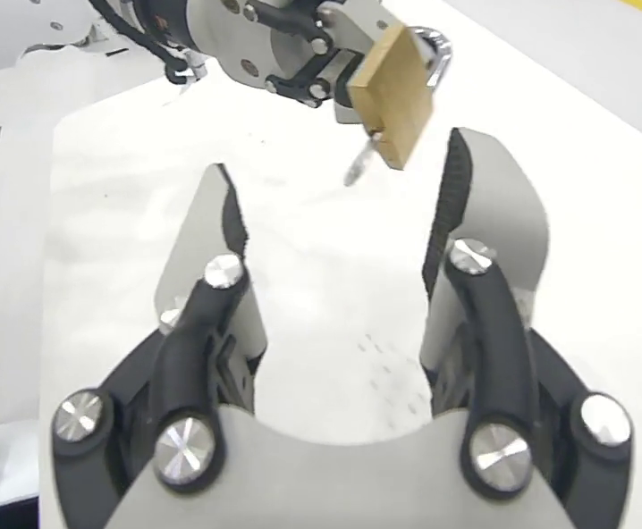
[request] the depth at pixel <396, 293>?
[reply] That's 35.6 cm.
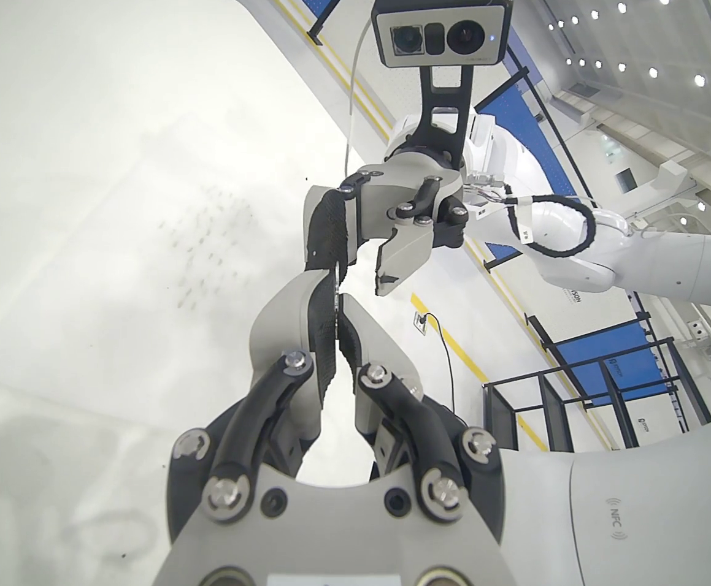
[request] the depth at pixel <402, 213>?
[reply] That's 16.8 cm.
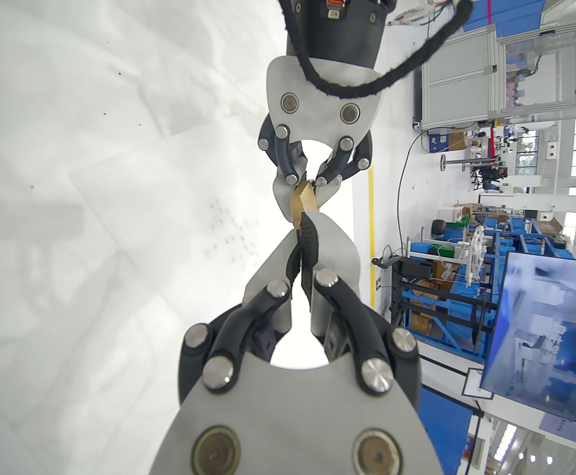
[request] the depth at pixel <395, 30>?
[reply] That's 218.0 cm.
